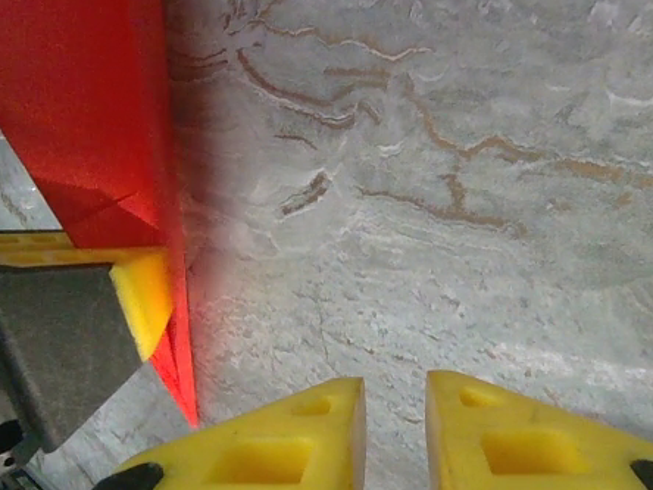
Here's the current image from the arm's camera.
Project the fingertip-to-red paper near column 50, row 37 vector onto the approach axis: how long is it?
A. 24 centimetres B. 5 centimetres C. 12 centimetres
C
how much to move the arm left or right and up or down so it lines up with the red paper near column 50, row 37
A. right: 11 centimetres, down: 4 centimetres B. right: 11 centimetres, up: 4 centimetres C. left: 11 centimetres, up: 4 centimetres D. left: 11 centimetres, down: 4 centimetres
C
